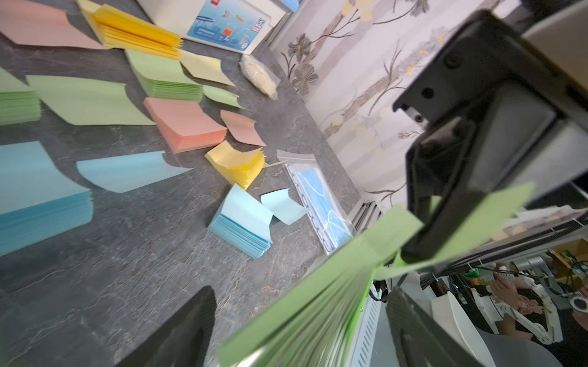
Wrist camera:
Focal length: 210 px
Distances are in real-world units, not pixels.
Measured point to point, the point at 95,294 and the point at 56,349 are 32 mm apart.
Along the camera's viewing axis, the point at 132,157 is 224 mm out.
The distance from the point at 132,157 to the point at 173,109 is 94 mm.
In camera coordinates, the point at 391,86 has a depth of 704 mm.
